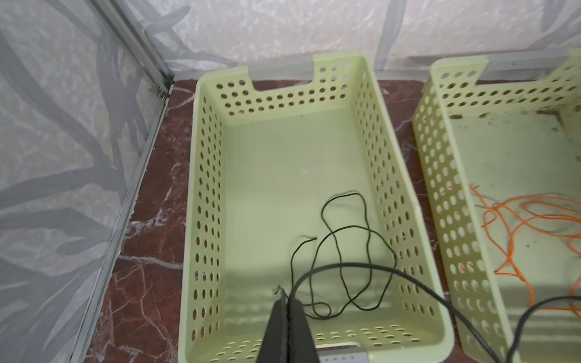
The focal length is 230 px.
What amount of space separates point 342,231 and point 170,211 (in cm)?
22.9

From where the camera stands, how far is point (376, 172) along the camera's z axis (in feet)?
0.91

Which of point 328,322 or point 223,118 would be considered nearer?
point 328,322

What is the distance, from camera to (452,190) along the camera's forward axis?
0.23 metres

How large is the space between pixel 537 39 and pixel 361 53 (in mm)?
281

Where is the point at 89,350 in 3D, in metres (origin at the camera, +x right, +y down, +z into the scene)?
(-0.229, 0.180, 0.263)

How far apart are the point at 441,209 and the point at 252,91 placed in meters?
0.26

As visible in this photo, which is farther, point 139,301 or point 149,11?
point 149,11

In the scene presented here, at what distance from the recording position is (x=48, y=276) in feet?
0.92

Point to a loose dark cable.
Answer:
[331, 233]

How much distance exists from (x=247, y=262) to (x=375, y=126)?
0.21 metres

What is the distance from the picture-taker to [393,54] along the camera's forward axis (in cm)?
37.3

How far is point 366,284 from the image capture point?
26.3 cm

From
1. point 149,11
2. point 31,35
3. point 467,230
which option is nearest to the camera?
point 467,230

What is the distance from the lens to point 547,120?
1.033 ft

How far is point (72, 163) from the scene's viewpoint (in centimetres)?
30.1

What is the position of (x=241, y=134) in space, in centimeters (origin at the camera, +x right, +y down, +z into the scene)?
(-7.3, -6.6, 34.5)

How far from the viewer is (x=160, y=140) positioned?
0.36m
